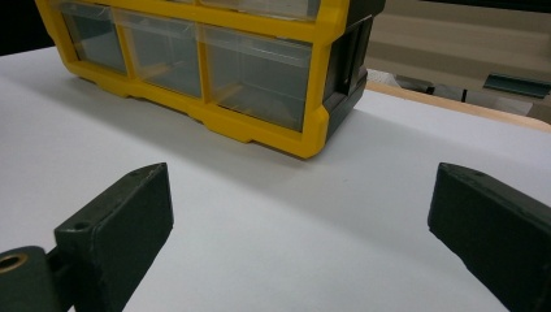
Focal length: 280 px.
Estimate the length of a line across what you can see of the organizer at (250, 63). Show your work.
True size ≈ 36.4 cm
Edges: (86, 78), (365, 78)
Apparent size = 365 - 86 = 279 px
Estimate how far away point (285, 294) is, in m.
0.164
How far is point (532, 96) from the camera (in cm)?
114.3
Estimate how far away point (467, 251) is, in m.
0.080
